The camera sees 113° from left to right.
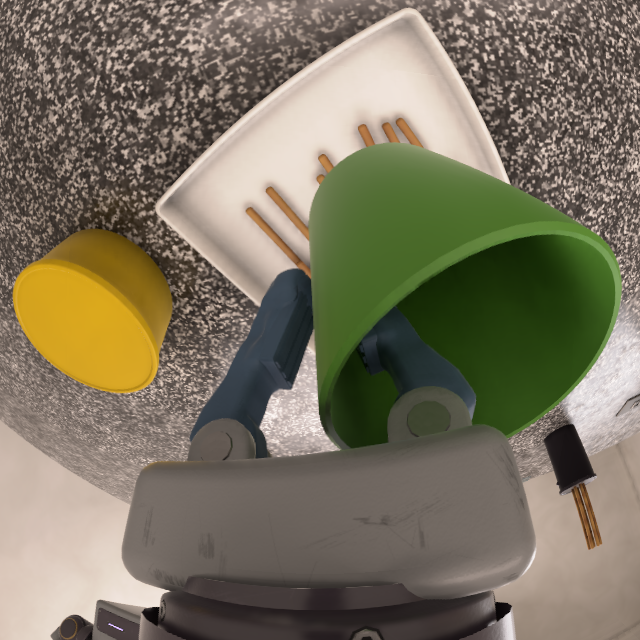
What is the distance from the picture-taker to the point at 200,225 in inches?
11.91

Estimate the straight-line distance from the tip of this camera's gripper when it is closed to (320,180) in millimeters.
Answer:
185

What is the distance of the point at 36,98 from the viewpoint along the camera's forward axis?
0.185 metres

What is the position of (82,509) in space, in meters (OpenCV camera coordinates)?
(-1.206, 0.962, 1.127)

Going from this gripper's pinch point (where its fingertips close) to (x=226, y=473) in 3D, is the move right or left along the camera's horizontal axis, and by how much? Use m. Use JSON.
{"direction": "left", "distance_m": 0.017}

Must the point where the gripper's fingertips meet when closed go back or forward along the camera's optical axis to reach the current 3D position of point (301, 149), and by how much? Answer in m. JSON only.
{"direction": "forward", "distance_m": 0.134}

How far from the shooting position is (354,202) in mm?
82

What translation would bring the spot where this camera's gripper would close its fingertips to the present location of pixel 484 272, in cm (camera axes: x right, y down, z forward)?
(7.1, -0.8, 0.5)

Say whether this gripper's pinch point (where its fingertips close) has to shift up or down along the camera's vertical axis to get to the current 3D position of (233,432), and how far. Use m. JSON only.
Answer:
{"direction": "down", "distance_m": 0.041}

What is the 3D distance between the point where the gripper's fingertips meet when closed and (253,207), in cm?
20.6

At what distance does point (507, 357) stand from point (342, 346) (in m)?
0.086

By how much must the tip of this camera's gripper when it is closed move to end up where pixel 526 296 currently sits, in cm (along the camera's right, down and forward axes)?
(7.6, 0.4, -1.9)

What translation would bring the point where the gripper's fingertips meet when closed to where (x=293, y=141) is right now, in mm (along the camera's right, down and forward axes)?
(-24, -142, 129)

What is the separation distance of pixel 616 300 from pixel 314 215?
10.2cm

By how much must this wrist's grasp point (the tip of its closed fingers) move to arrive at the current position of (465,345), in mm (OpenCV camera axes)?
(59, 24, 2)

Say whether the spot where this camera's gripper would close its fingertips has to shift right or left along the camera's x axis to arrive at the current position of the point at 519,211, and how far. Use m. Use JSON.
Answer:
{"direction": "right", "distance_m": 0.034}

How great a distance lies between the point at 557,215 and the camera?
0.046 metres

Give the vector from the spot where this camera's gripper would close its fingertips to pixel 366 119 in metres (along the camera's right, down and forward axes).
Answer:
(0.039, -0.158, 0.115)

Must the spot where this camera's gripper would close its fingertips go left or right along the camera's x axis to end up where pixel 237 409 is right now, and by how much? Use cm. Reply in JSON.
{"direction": "left", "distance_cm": 2.3}

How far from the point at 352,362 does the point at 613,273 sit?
8.7 cm
